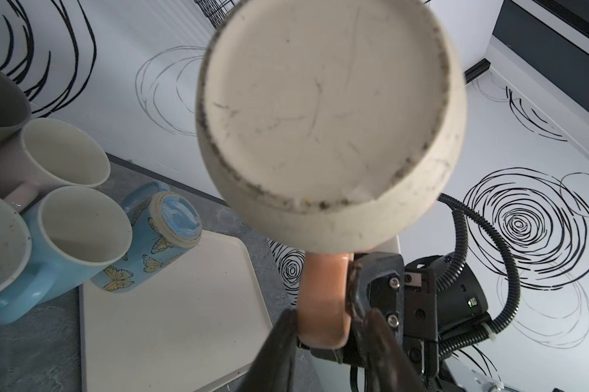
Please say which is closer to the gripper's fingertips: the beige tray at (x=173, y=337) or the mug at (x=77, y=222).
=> The mug.
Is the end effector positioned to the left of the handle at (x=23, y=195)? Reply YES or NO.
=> NO.
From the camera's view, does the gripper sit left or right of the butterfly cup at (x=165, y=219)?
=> Right.
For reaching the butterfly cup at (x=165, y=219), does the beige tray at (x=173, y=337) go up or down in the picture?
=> Up.
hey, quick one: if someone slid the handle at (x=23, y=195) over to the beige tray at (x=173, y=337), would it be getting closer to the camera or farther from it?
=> Farther.
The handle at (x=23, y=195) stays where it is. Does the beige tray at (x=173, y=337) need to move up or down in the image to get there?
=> Up.
